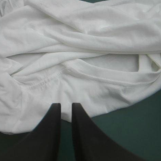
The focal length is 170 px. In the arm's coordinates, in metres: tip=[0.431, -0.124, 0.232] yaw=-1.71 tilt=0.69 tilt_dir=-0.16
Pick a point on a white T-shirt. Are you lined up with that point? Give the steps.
White T-shirt: pixel (77, 48)
Spot straight below the gripper: (65, 122)
Gap right in the image ≈ 0.023 m
Gap up in the image ≈ 0.119 m
Image right, in the arm's axes = (cos(yaw), sin(yaw)) = (cos(-1.71), sin(-1.71)) = (-0.139, -0.990)
Image up, in the arm's axes = (-sin(yaw), cos(yaw)) = (0.990, -0.139)
Move = gap right × image right + gap up × image up = 0.023 × (-0.139, -0.990) + 0.119 × (0.990, -0.139) = (0.115, -0.039) m
Goal = tip + move = (0.431, -0.124) + (0.115, -0.039) = (0.546, -0.163) m
Length of the move = √(0.115² + (-0.039)²) = 0.121 m
Lined up (within 0.02 m)? 0.121 ≥ 0.02, so no
